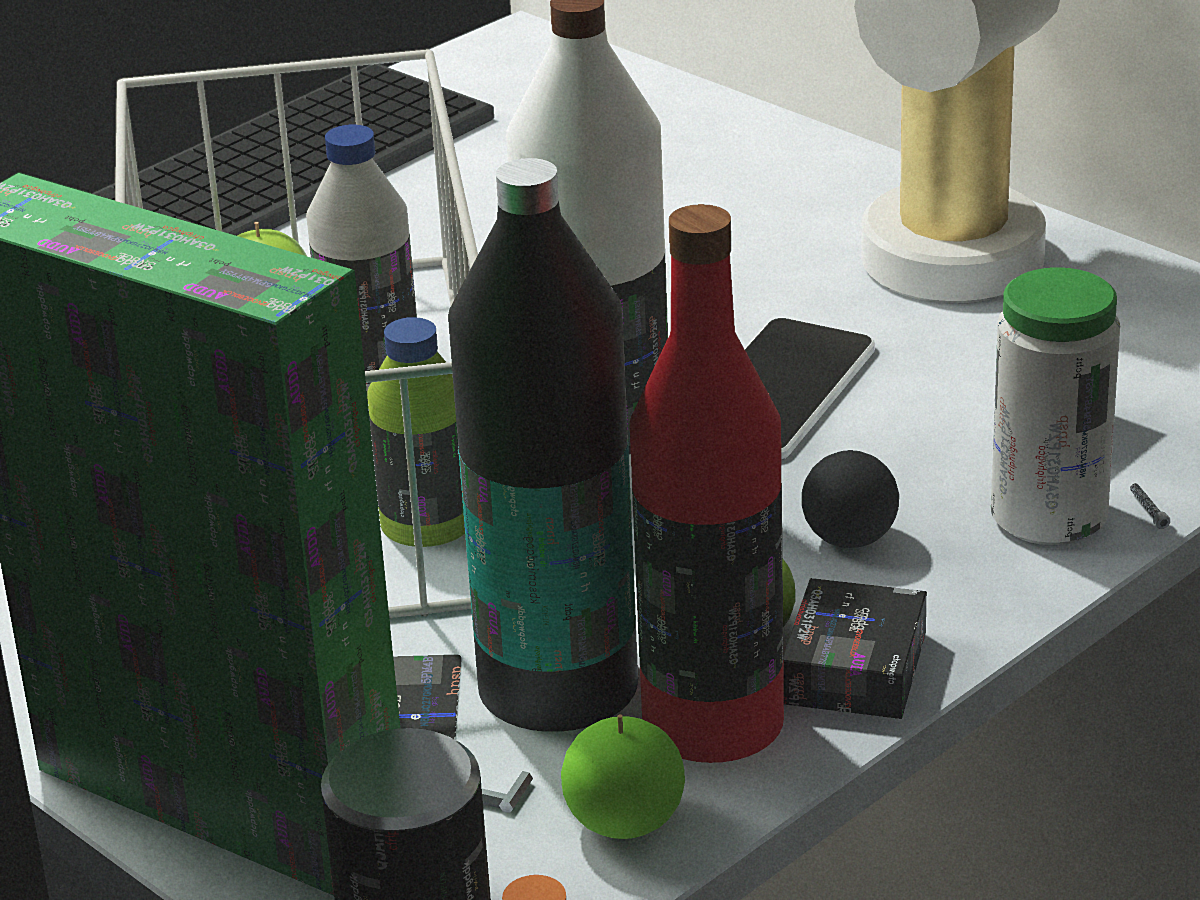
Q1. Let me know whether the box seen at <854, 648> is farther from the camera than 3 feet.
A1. yep

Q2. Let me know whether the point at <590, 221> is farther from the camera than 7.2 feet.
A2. nope

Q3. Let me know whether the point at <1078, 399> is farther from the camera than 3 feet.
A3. yep

